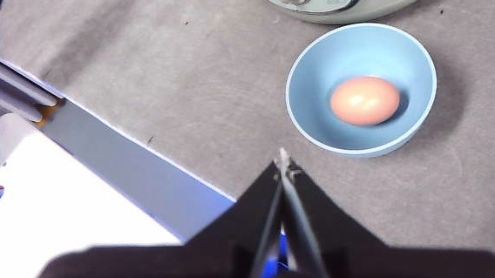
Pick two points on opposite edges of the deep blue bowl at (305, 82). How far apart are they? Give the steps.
Physical size ≈ 12.0 cm
Opposite edges: (295, 62), (427, 115)
Apparent size = √((427 − 295)² + (115 − 62)²) = 142 px
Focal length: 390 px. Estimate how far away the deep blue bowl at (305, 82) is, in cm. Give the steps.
Distance = focal length × physical size / apparent size = 390 × 12.0 / 142 = 33.0 cm
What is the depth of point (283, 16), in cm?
45.4
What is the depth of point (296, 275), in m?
0.068
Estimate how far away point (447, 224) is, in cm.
29.9
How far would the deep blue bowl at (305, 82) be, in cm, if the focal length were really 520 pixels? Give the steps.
Distance = focal length × physical size / apparent size = 520 × 12.0 / 142 = 43.9 cm
